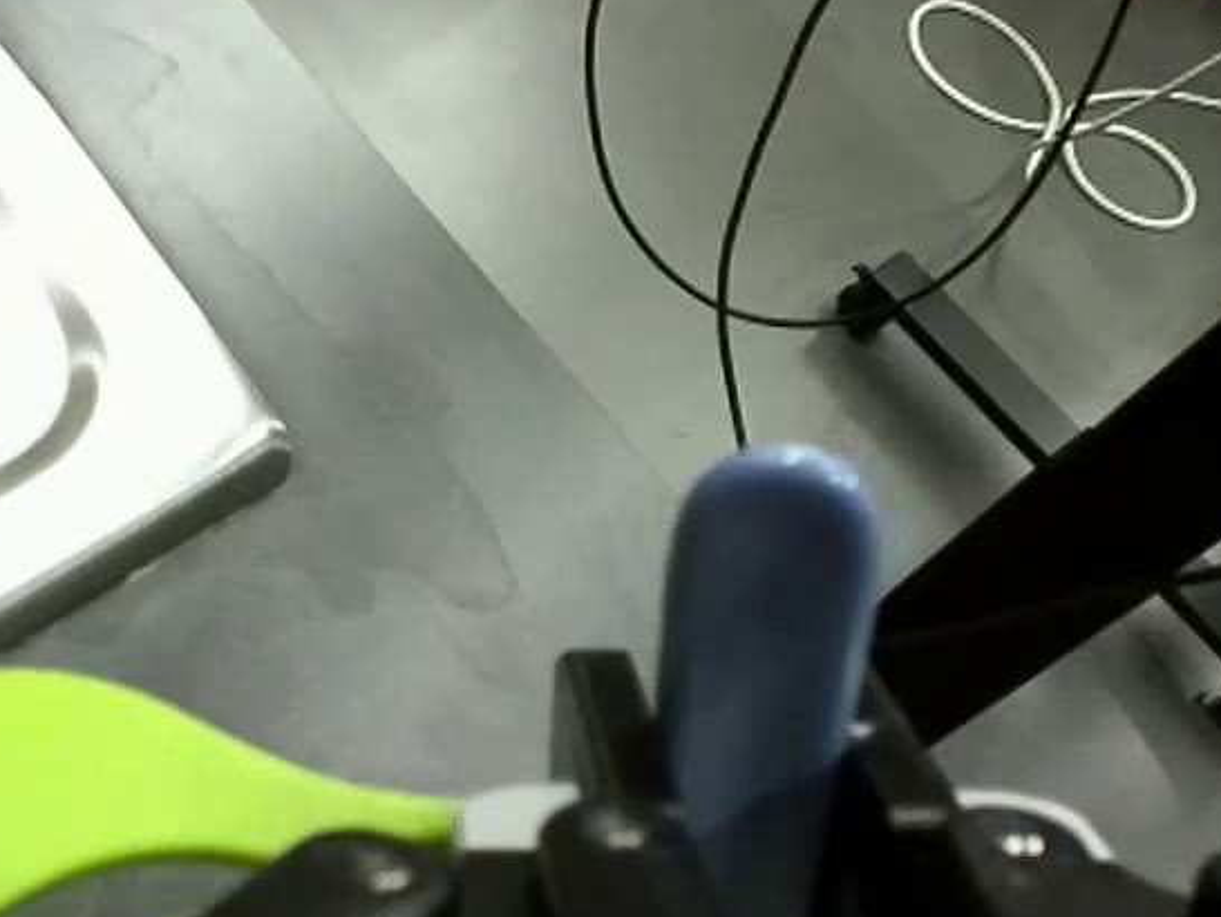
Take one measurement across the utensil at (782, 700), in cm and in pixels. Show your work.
Real size ≈ 1.8 cm
Edge pixels: (655, 678), (858, 714)
Size in pixels = sqrt((858 - 655)^2 + (714 - 678)^2) = 206 px
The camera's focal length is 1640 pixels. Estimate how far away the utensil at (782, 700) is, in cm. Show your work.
Depth = focal length * real size / size in pixels = 1640 * 1.8 / 206 = 14.3 cm
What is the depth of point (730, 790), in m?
0.148
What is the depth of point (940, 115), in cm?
190.9
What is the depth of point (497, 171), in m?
1.639
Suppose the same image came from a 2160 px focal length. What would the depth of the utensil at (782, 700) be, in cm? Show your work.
Depth = focal length * real size / size in pixels = 2160 * 1.8 / 206 = 18.9 cm
